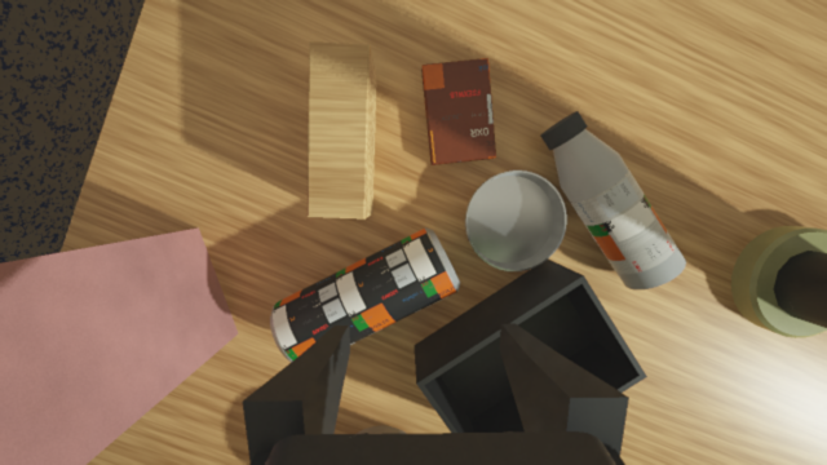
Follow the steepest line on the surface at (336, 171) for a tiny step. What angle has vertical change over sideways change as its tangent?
0°
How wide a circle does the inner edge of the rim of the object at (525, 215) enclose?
2.9 inches
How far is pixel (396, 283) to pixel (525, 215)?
4.8 inches
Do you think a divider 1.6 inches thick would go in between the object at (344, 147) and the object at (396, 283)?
no
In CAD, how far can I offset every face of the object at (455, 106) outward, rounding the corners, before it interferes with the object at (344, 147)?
1.4 inches
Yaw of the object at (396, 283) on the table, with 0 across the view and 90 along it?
27°
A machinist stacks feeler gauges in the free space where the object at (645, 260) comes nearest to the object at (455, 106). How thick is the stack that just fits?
1.3 inches
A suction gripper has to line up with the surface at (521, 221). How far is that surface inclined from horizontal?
0°
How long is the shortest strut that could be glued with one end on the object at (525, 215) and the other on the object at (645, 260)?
0.2 inches
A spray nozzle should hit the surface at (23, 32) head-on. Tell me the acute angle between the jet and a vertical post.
90°
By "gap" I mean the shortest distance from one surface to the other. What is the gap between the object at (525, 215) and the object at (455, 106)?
0.5 inches
